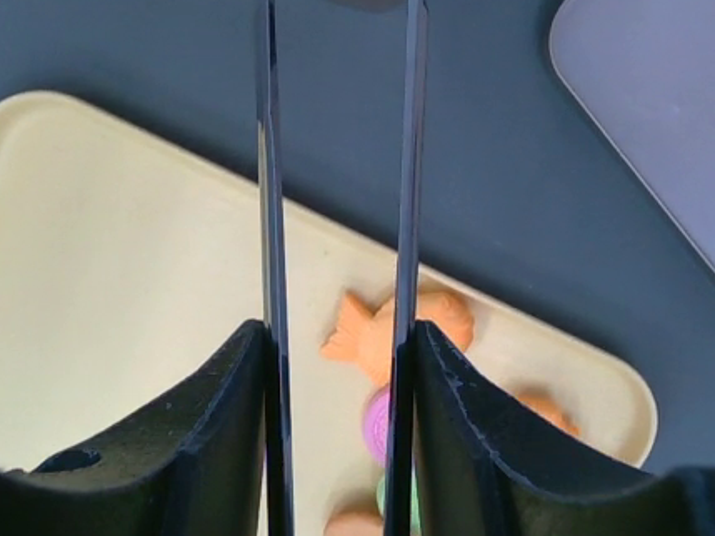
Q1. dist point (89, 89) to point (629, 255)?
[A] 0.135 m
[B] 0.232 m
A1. [B] 0.232 m

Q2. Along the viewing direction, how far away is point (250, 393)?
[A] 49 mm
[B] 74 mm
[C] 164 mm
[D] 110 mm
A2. [D] 110 mm

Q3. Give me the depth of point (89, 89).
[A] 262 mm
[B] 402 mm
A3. [A] 262 mm

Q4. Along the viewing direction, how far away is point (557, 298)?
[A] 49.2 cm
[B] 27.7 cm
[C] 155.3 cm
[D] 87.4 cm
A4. [B] 27.7 cm

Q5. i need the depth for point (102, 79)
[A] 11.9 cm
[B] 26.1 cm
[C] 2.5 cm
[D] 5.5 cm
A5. [B] 26.1 cm

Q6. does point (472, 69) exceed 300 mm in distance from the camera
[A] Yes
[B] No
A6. [B] No

